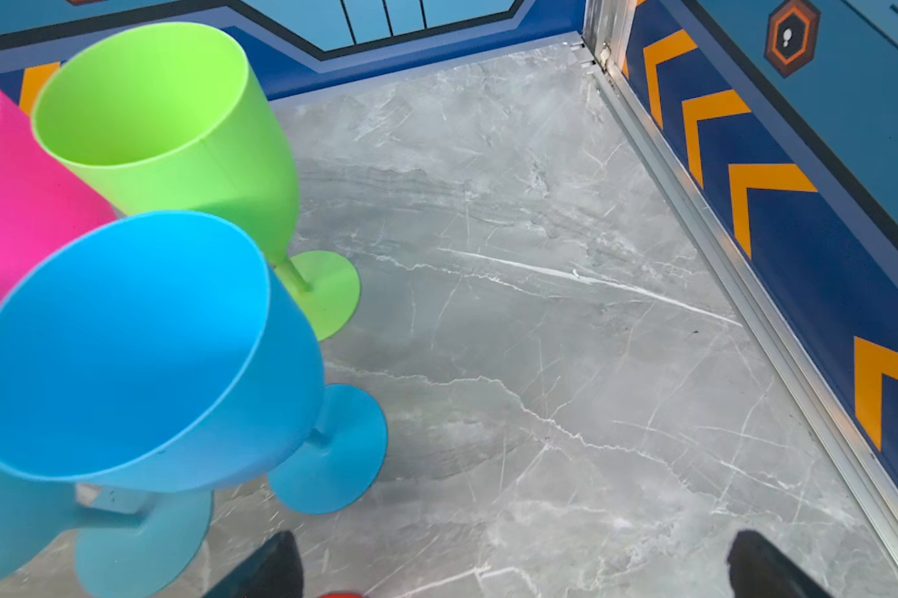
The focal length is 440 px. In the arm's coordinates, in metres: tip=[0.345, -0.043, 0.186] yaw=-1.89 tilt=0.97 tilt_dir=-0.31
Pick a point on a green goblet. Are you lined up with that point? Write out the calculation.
Green goblet: at (150, 115)
Going straight down, the gripper lands at: (515, 559)
Error right in the image ≈ -0.176 m
Error up in the image ≈ 0.180 m
Image right, in the arm's axes = (cos(yaw), sin(yaw)) = (cos(-1.89), sin(-1.89)) = (-0.314, -0.949)
Image up, in the arm's axes = (-sin(yaw), cos(yaw)) = (0.949, -0.314)
Move = error right × image right + error up × image up = -0.176 × (-0.314, -0.949) + 0.180 × (0.949, -0.314) = (0.226, 0.111) m
New position = tip + move = (0.345, -0.043) + (0.226, 0.111) = (0.571, 0.068) m
Length of the move = √(0.226² + 0.111²) = 0.252 m
Lined up (within 0.02 m)? 0.252 ≥ 0.02, so no
